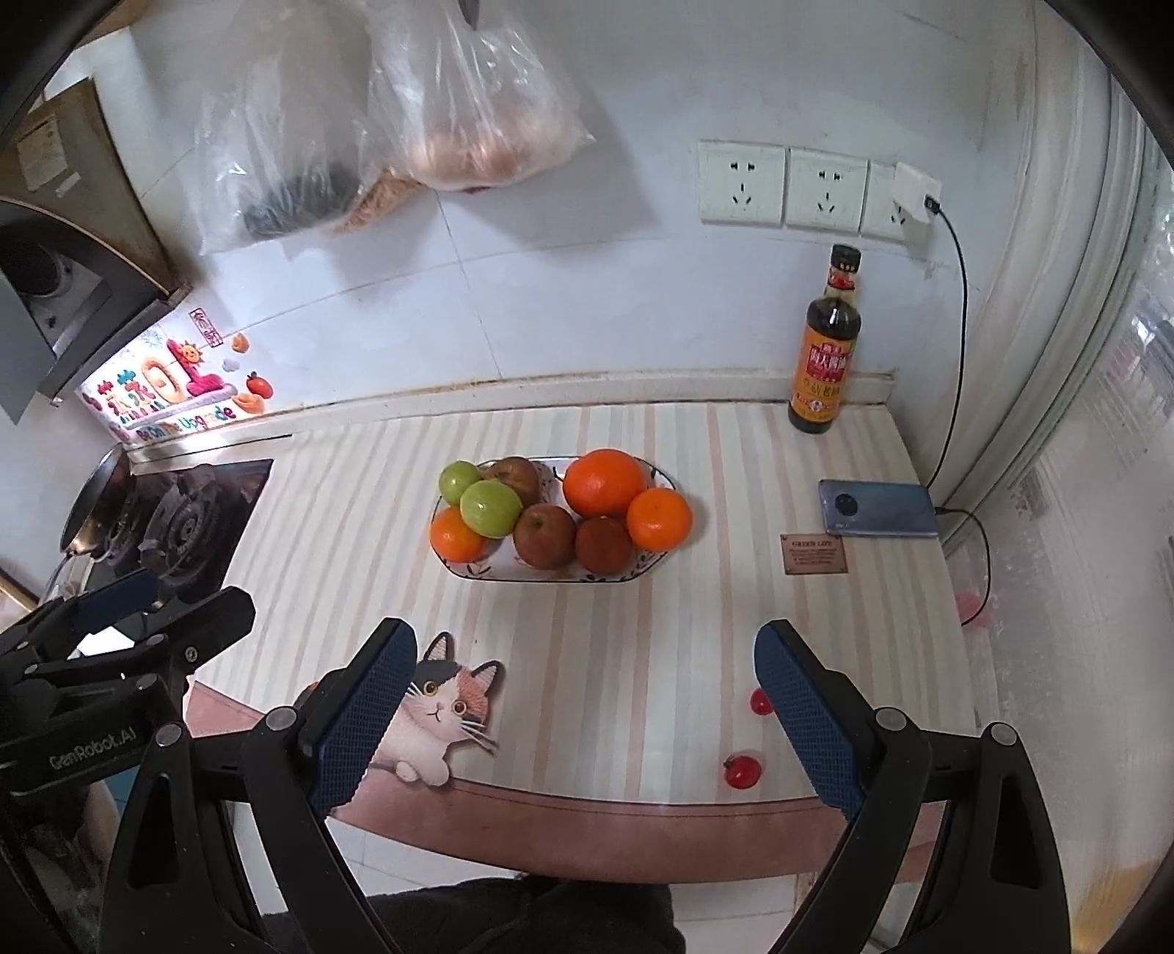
From the image, the width of the glossy orange at <658, 514> is estimated at 6.2 cm.
Weighing the glossy orange at <658, 514> against the patterned oval plate for camera distance, the nearer is the glossy orange.
The distance of the glossy orange at <658, 514> from the soy sauce bottle at <833, 319> is about 28.1 cm.
